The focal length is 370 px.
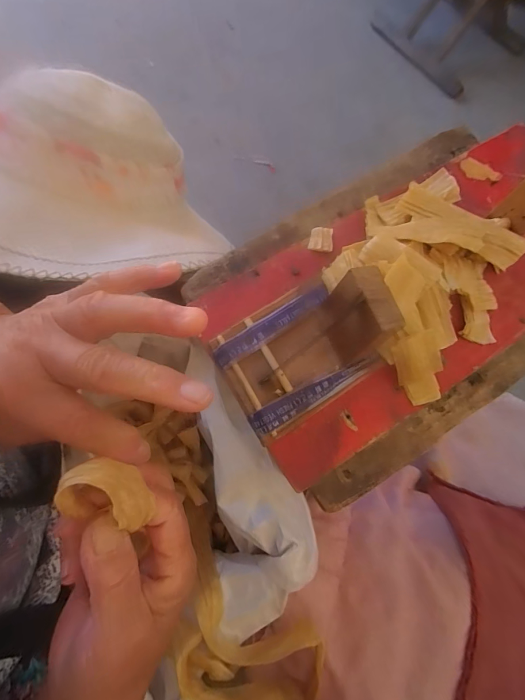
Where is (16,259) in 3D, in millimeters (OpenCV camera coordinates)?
(-194, -72, 292)

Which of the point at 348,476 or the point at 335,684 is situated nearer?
the point at 348,476

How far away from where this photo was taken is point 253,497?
13.80 inches

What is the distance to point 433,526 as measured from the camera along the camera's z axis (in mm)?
517

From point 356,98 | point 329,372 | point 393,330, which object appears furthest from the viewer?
point 356,98

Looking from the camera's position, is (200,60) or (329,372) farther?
(200,60)

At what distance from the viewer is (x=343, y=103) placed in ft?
3.221

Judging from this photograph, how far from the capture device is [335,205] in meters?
0.348

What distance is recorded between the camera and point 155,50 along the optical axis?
97.0 cm

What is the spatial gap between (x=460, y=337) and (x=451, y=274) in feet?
0.170

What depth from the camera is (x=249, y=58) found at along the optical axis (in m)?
0.991

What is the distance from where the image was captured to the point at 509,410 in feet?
2.274

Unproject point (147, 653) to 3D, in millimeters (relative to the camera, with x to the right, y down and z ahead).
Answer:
(-55, 146, 178)

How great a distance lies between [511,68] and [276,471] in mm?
1313

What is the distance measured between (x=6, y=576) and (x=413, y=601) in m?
0.409

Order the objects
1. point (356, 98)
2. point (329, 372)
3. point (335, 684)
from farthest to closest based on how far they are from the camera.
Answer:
point (356, 98) > point (335, 684) > point (329, 372)

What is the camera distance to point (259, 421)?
0.848 ft

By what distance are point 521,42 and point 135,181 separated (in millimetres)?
1261

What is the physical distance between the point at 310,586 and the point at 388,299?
392mm

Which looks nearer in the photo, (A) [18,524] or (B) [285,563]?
(A) [18,524]

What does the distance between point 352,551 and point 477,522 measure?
22.6 centimetres

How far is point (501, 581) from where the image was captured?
0.477 meters

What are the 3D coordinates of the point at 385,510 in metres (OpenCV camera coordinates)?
(0.170, 0.220, 0.508)
